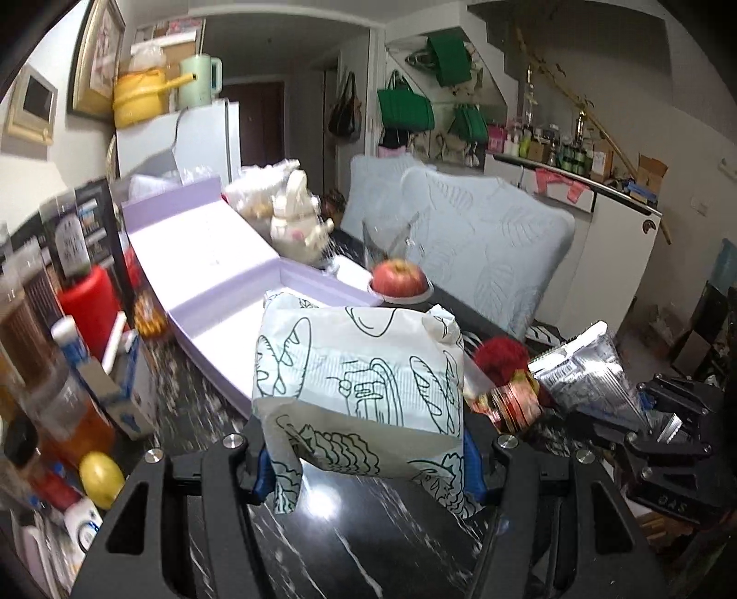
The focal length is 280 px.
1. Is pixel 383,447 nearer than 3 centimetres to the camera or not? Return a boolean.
false
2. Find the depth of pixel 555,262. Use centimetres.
roughly 43.4 centimetres
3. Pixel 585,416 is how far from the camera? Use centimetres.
roughly 12.6 centimetres
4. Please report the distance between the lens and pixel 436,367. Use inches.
roughly 3.3 inches
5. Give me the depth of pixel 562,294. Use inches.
roughly 54.2 inches
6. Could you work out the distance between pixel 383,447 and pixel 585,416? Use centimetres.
roughly 14.3 centimetres
